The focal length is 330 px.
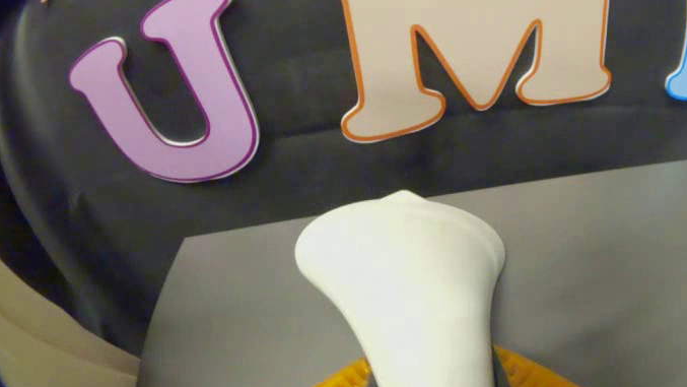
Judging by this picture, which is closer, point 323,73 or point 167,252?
point 323,73

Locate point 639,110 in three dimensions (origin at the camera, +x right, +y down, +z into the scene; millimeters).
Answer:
(391, -151, 300)

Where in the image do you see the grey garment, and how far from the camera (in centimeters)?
(661,293), 14.9 centimeters

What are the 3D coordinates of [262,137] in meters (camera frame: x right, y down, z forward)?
(-0.104, -0.078, 0.392)

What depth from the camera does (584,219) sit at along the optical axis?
242 millimetres

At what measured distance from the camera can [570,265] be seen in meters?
0.20

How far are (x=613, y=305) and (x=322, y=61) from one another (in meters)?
0.37

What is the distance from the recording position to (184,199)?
1.537 feet

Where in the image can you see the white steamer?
(407,293)

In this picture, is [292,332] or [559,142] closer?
[292,332]

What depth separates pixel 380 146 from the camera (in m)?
0.39

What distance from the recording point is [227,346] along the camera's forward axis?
23.6cm

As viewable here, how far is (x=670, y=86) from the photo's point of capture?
10.24 inches

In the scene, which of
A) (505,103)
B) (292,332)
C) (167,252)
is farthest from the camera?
(167,252)

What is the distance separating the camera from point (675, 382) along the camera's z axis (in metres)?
0.09

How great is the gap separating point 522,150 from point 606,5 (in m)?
0.26

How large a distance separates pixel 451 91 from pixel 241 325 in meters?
0.34

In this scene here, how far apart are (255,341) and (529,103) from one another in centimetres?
40.1

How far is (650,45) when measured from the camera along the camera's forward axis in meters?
0.23
